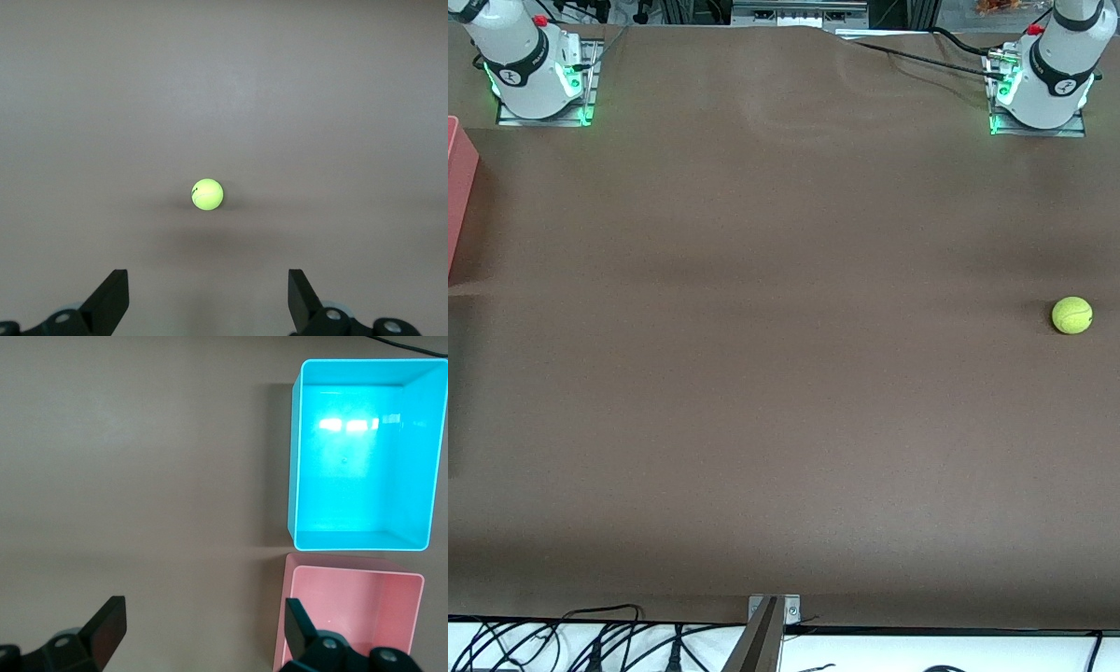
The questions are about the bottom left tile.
* **the spot at (178, 463) observed depth (millimetres):** 553
* **depth at the spot at (172, 357) (millimetres):** 522
* **farther object (the spot at (246, 427) | the spot at (40, 661)):** spot at (246, 427)
